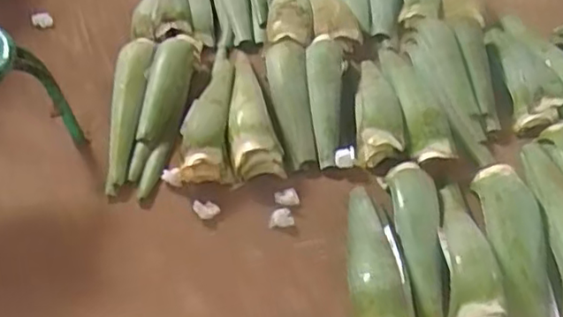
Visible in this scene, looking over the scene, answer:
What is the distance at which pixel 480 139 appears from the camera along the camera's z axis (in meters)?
1.344

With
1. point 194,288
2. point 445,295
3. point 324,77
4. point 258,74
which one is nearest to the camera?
point 445,295

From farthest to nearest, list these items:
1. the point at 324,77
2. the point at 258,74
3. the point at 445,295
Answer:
the point at 258,74
the point at 324,77
the point at 445,295

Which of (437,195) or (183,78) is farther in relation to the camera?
(183,78)

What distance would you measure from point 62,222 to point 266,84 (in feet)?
1.947

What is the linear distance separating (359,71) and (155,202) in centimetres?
58.3

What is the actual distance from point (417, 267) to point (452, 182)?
305 mm

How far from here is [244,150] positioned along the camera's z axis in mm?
1243

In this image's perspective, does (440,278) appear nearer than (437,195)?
Yes

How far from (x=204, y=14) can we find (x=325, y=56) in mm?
476

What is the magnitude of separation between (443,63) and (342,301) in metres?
0.702

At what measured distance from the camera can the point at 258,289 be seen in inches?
43.28

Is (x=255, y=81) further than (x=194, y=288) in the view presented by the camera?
Yes

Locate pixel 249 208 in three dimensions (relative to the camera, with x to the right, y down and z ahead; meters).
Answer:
(-0.062, 0.098, 1.244)

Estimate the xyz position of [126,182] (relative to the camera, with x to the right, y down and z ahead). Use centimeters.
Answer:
(-30.7, 4.7, 127.2)

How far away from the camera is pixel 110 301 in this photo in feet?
3.659

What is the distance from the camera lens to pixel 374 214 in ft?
3.767

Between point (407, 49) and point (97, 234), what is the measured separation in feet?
2.857

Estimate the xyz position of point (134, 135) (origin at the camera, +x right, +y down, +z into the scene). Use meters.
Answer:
(-0.316, -0.050, 1.381)

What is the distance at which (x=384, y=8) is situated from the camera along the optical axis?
1.775m

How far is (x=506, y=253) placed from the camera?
42.44 inches

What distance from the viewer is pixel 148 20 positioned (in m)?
1.695

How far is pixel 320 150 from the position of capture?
131.0cm
